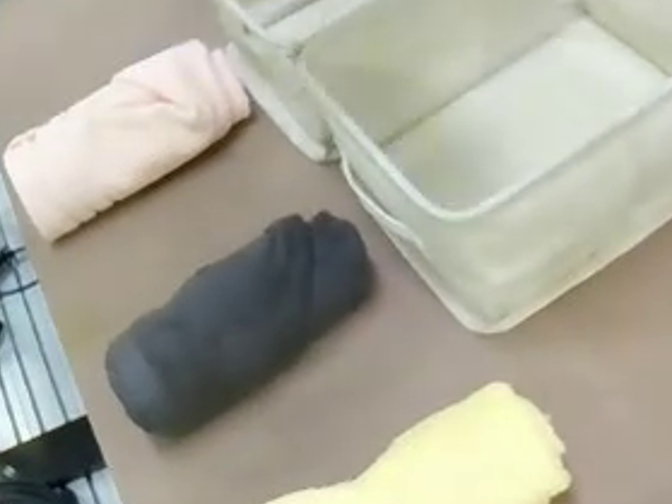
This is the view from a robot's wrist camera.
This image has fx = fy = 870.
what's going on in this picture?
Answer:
three rolled-up pieces of fabric, pink, dark grey and yellow, lie on a brown surface next to a couple of empty see-through plastic bins.
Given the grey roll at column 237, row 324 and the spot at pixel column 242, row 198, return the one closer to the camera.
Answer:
Should be the grey roll at column 237, row 324.
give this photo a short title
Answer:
rolled cloths beside clear bins
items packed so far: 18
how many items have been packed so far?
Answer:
18 items
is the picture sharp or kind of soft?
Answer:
a bit soft and blurry
